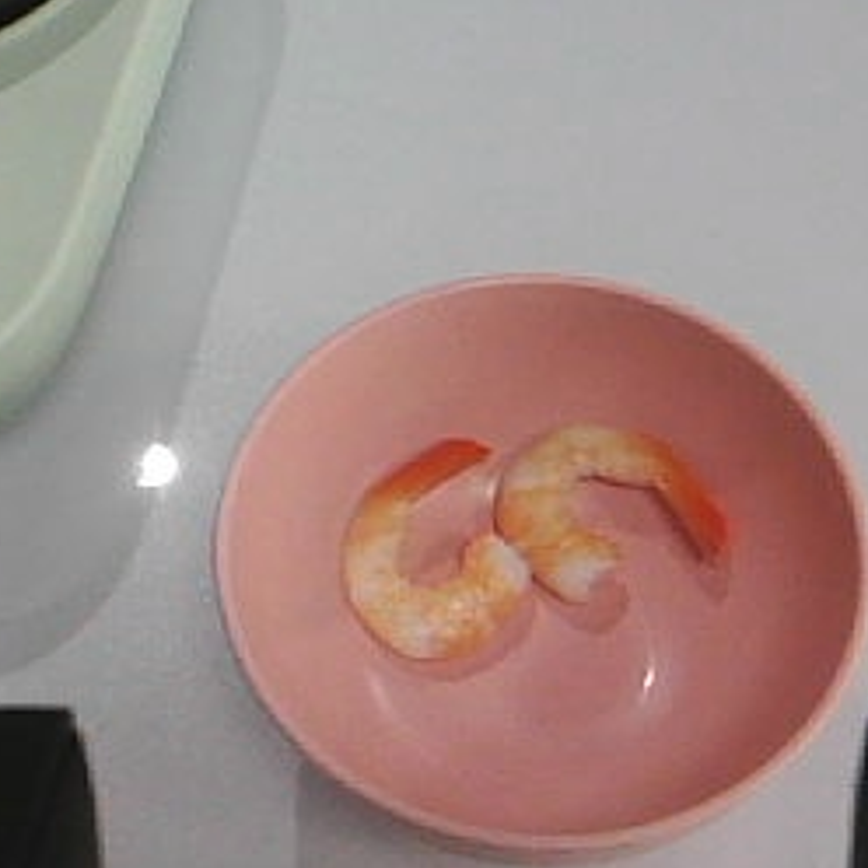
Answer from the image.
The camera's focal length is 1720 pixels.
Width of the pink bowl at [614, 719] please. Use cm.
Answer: 13.1 cm
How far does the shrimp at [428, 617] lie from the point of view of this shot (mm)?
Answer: 391 mm
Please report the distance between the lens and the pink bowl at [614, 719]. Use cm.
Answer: 38.3 cm
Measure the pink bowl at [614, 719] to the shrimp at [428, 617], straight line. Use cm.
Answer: 4.7 cm
